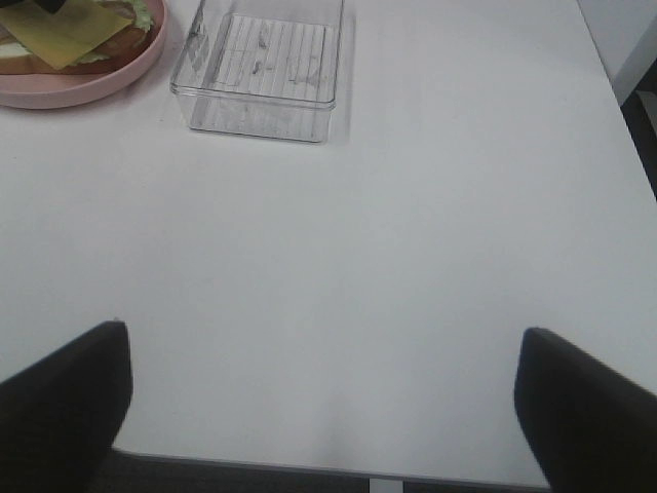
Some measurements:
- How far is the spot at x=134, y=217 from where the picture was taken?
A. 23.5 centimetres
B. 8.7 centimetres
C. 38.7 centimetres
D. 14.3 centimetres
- C
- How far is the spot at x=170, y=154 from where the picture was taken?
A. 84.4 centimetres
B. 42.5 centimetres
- B
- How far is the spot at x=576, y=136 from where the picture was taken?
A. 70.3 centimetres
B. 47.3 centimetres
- B
